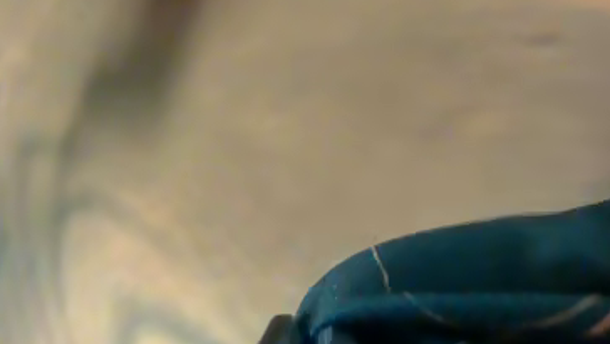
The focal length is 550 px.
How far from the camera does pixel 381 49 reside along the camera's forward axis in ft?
0.797

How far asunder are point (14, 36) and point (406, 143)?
0.475m

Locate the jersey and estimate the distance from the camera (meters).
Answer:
(577, 311), 0.148 meters

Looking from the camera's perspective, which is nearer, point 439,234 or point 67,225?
point 439,234

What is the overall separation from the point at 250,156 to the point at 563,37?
0.146 meters

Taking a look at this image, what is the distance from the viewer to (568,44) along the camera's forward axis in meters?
0.191

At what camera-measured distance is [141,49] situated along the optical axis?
14.63 inches

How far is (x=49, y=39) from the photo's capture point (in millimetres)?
477

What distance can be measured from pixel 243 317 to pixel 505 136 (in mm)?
127

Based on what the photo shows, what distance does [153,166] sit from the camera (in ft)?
1.017

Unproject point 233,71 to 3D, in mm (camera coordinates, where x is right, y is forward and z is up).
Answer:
(-39, 299, 56)

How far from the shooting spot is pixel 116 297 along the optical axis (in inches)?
11.20

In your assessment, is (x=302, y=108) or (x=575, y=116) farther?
(x=302, y=108)

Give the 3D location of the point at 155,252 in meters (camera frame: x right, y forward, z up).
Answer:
(-0.077, 0.280, -0.041)

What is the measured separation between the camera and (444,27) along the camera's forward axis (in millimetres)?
227

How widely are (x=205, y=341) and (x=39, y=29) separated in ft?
1.284

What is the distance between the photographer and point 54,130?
401 millimetres
